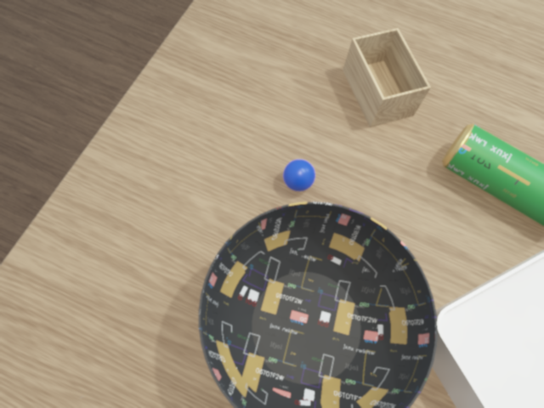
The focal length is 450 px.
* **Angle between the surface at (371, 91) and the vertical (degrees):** 0
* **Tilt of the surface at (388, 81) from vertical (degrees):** 89
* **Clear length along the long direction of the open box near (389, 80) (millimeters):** 80
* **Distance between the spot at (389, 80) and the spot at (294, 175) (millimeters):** 191
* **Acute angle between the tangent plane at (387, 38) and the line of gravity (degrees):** 0
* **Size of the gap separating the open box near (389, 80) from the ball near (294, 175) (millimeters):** 95
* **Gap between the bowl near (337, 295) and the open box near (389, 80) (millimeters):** 144
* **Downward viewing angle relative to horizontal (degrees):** 67
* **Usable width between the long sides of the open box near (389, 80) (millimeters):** 52
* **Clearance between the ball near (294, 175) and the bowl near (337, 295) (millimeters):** 53
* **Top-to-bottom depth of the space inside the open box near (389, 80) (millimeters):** 51
